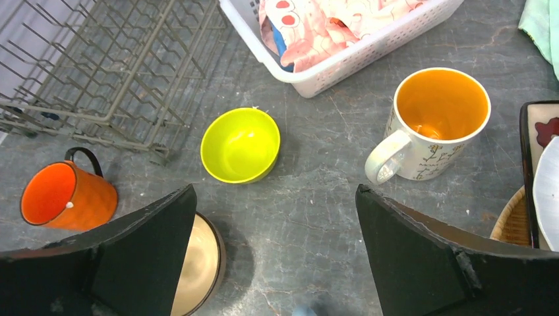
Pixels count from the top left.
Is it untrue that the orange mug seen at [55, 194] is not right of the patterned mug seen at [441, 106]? No
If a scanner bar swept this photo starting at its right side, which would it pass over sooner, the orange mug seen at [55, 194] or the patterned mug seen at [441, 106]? The patterned mug
